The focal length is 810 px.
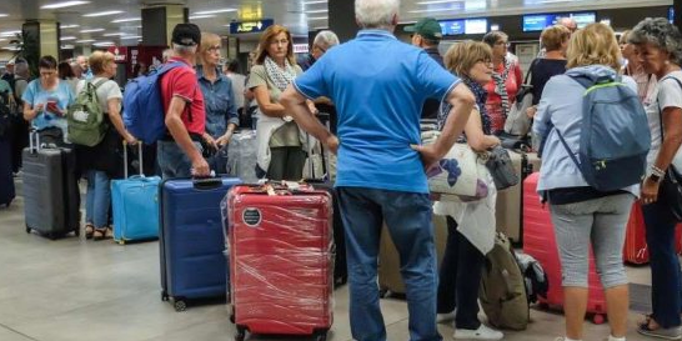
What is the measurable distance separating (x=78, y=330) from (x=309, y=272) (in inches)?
49.1

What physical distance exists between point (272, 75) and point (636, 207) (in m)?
2.33

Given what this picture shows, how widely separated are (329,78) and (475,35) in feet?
59.8

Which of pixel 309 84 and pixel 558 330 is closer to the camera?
pixel 309 84

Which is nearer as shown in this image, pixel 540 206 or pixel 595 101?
pixel 595 101

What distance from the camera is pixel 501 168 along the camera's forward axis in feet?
11.8

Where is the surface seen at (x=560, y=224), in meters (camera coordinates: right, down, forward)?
(0.89, 0.22, 3.35)

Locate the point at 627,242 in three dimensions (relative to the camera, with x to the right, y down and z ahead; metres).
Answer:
(1.77, 0.45, 5.14)

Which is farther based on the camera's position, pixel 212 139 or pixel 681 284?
pixel 212 139

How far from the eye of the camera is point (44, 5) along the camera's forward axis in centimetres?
1547

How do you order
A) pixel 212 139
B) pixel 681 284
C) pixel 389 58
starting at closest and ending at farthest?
pixel 389 58 → pixel 681 284 → pixel 212 139

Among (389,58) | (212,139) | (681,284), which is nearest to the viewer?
(389,58)

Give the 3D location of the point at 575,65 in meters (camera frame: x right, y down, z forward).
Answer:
(0.95, -0.43, 3.35)

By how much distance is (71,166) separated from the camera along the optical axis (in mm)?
6221

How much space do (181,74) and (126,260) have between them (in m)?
1.69

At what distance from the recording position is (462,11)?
1984cm

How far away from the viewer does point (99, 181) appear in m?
6.17

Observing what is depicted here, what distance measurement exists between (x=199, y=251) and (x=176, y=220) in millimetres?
212

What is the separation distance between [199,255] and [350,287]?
124 cm

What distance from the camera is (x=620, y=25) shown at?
19.2 m

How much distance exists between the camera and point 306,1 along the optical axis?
52.6 feet

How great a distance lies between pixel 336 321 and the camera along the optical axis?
4.08 metres

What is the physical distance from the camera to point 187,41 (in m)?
4.53
